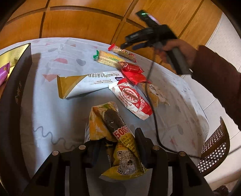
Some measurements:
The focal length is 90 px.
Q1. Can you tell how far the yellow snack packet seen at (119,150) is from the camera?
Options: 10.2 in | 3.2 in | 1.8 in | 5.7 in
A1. 3.2 in

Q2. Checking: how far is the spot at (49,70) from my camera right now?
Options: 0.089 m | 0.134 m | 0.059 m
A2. 0.134 m

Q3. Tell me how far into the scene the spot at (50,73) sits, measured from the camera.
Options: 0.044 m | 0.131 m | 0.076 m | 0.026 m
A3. 0.131 m

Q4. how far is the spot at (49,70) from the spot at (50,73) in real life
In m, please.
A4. 0.012 m.

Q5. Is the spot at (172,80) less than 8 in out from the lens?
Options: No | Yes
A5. No

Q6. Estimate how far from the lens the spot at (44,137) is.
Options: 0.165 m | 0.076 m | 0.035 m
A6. 0.076 m

